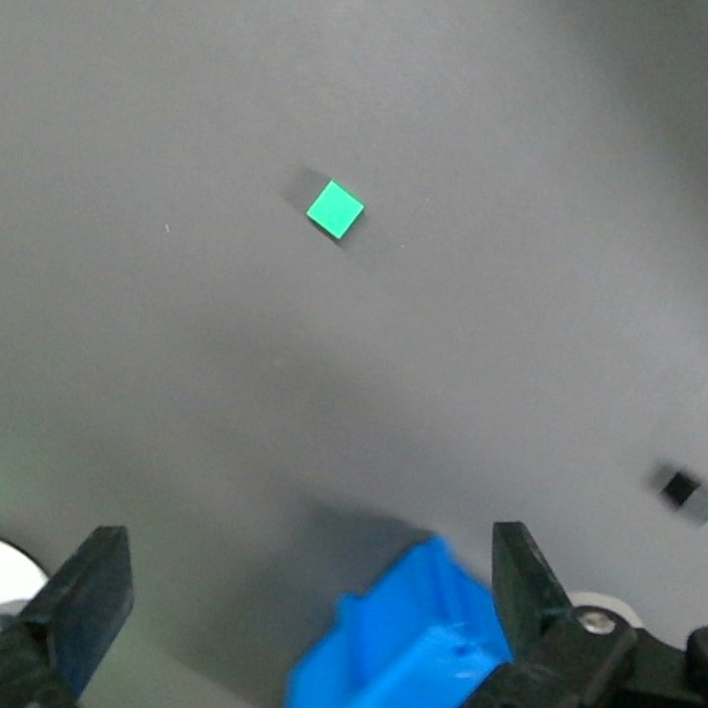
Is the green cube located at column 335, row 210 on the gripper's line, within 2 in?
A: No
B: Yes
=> A
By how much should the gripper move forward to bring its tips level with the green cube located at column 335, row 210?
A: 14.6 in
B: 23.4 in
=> A
